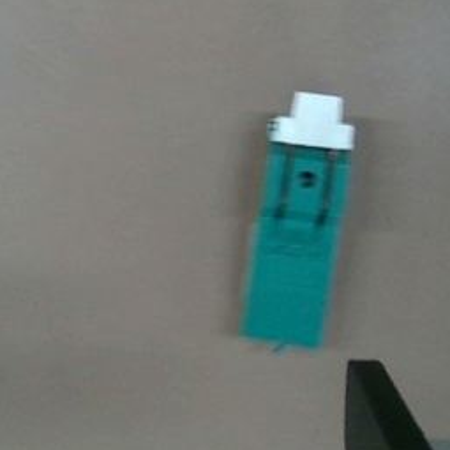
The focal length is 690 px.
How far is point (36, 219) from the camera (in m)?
0.404
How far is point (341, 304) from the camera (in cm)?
38.8
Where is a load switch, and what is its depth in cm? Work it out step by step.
Pixel: (300, 240)
Edges: (277, 344), (319, 94)
Size in the image = √((319 − 277)² + (344 − 94)²) = 254 px
Physical size ≈ 13.5 cm
Distance from the camera = focal length × physical size ÷ size in the image = 690 × 13.5 ÷ 254 = 36.7 cm
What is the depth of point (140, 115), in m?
0.401
